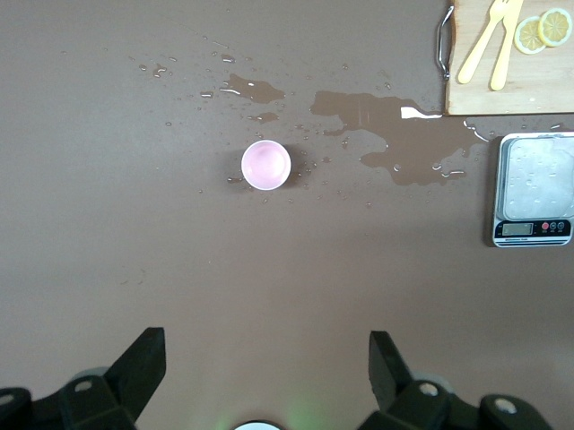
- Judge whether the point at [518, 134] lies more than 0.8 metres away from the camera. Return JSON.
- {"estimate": false}
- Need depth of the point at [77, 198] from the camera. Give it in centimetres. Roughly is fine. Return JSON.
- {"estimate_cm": 63}
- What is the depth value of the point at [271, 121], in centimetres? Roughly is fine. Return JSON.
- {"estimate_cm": 61}
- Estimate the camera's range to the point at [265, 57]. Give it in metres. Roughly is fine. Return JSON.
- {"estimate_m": 0.59}
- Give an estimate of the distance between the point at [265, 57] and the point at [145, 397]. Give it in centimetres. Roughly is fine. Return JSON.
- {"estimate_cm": 57}
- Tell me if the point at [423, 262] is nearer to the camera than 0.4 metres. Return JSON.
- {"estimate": false}
